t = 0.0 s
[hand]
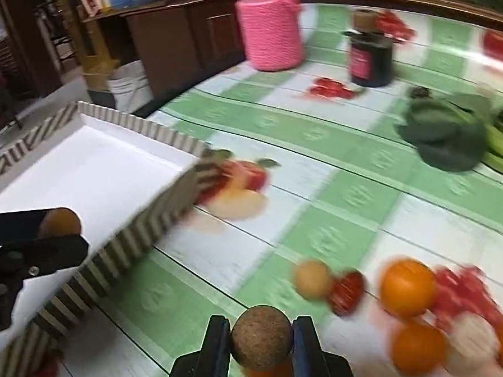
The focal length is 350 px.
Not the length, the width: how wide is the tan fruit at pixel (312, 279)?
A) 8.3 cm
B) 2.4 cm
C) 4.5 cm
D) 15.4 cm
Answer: B
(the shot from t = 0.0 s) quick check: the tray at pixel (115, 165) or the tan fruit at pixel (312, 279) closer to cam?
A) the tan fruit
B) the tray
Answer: A
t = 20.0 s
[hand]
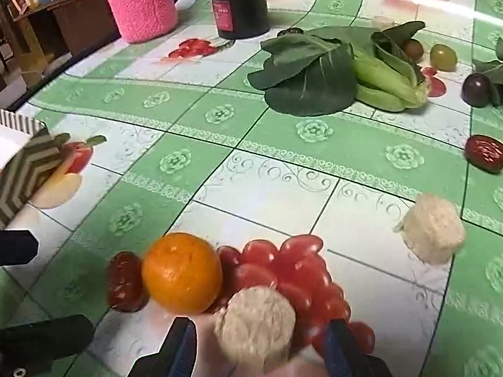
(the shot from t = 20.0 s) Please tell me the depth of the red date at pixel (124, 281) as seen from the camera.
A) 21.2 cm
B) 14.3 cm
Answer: B
